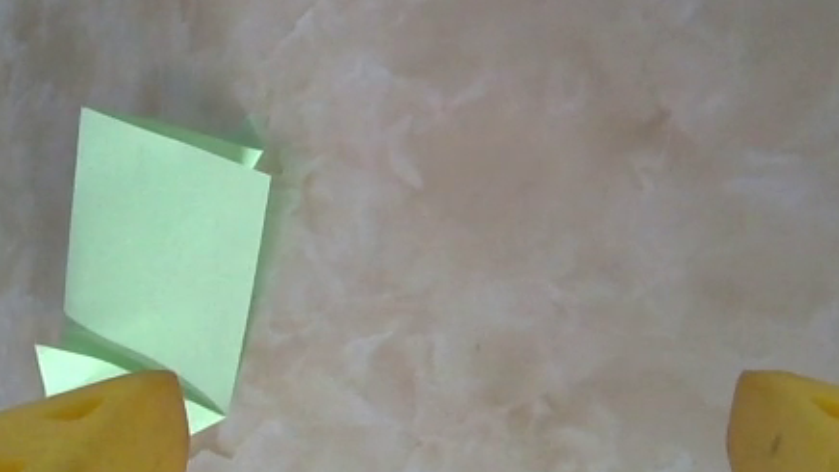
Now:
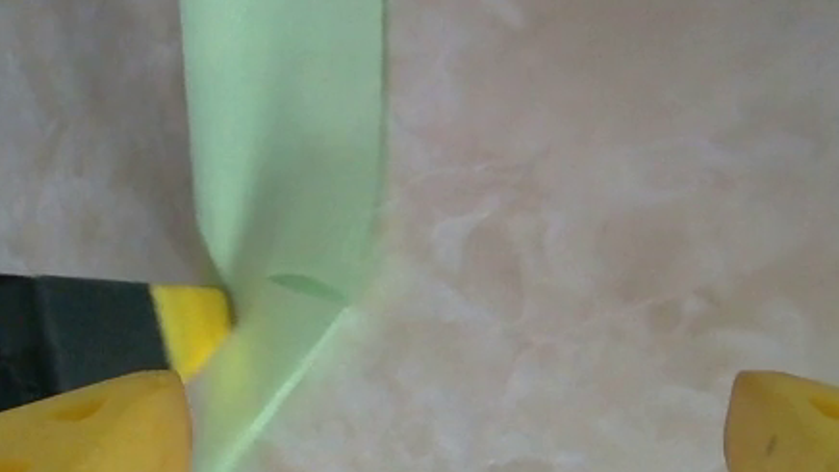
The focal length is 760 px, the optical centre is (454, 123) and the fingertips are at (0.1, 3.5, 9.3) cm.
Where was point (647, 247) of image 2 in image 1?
[508, 362]
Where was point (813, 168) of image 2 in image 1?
[619, 303]
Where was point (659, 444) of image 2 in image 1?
out of view
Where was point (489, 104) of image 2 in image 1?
[394, 246]
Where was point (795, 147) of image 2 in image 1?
[608, 287]
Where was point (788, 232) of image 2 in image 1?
[603, 350]
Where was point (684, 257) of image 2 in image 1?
[534, 370]
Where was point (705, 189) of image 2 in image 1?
[549, 317]
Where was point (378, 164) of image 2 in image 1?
[304, 291]
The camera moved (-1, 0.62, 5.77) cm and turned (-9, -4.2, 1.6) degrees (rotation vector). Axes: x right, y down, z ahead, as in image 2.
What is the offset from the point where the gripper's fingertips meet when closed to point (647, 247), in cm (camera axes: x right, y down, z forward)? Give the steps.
In image 1: (508, 362)
Lens distortion: small
With the camera's turn undone = (508, 362) rotated by (9, 4.2, -1.6) degrees = (566, 235)
Parallax in x = 566 - 647 = -81 px
Pixels from centre = 566 - 454 = 112 px
Depth = (focal length * move right - pixels from centre * move ahead) / parallax = (760 * (-1) - 112 * 5.77) / (-81) = (-760 - 646.24) / (-81) = -1406.24 / (-81) = 17.4 cm
Right of the camera = (x - centre x) * depth / focal length = (647 - 454) * 17.4 / 760 = 4.4 cm
Down from the camera = (y - centre y) * depth / focal length = (247 - 123) * 17.4 / 760 = 2.8 cm
Offset = (right, down, depth) - fingertips = (4.4, 2.8, 17.4) - (0.1, 3.5, 9.3) = (4.3, -0.7, 8.1) cm
Would closing now pinch that exact spot? no
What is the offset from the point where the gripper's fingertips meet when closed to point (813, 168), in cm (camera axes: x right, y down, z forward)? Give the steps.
In image 1: (619, 303)
Lens distortion: small
With the camera's turn undone = (619, 303) rotated by (9, 4.2, -1.6) degrees = (677, 177)
Parallax in x = 677 - 813 = -136 px
Pixels from centre = 677 - 454 = 223 px
Depth = (focal length * move right - pixels from centre * move ahead) / parallax = (760 * (-1) - 223 * 5.77) / (-136) = (-760 - 1286.71) / (-136) = -2046.71 / (-136) = 15.0 cm
Right of the camera = (x - centre x) * depth / focal length = (813 - 454) * 15.0 / 760 = 7.1 cm
Down from the camera = (y - centre y) * depth / focal length = (168 - 123) * 15.0 / 760 = 0.9 cm
Offset = (right, down, depth) - fingertips = (7.1, 0.9, 15.0) - (0.1, 3.5, 9.3) = (7.0, -2.6, 5.7) cm
Would closing now pinch that exact spot? no
